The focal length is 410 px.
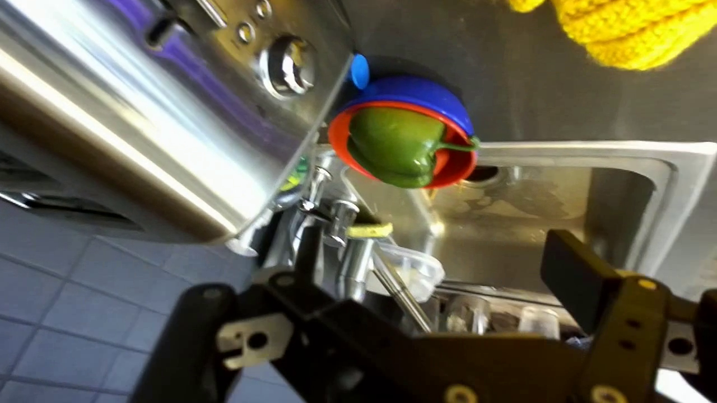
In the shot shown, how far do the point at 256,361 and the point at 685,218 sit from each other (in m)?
0.509

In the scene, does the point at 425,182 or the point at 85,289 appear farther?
the point at 85,289

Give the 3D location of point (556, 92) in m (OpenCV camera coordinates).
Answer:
(0.164, -0.091, 0.341)

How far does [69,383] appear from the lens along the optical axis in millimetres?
433

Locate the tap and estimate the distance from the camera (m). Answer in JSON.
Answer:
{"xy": [355, 272], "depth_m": 0.713}

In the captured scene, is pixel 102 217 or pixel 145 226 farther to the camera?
pixel 102 217

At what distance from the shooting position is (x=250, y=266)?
2.191 ft

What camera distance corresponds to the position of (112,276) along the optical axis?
47.1cm

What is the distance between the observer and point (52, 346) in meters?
0.418

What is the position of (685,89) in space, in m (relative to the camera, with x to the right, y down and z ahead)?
(0.244, -0.083, 0.307)

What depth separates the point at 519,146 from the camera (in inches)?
16.29

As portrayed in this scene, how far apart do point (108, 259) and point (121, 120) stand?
1.143ft

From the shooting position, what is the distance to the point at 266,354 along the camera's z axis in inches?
4.51

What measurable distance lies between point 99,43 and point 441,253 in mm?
898

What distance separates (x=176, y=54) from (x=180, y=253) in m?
0.415

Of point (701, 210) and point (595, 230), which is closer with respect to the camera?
point (701, 210)

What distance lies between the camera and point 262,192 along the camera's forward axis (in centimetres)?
25.7

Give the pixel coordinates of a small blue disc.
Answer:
(359, 70)

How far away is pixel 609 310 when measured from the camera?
0.320 ft
